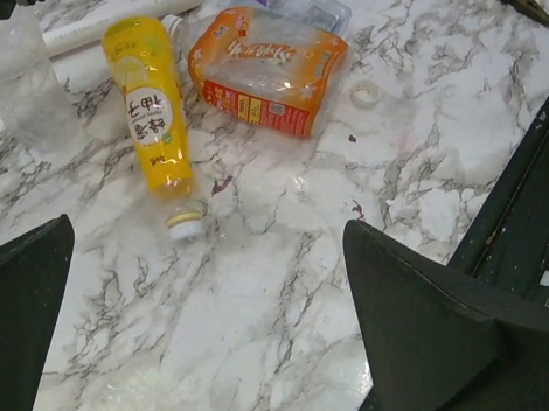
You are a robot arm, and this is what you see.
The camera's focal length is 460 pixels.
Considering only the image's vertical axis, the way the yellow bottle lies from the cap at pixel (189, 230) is up.
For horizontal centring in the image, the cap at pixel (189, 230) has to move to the right.
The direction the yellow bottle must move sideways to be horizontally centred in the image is right.
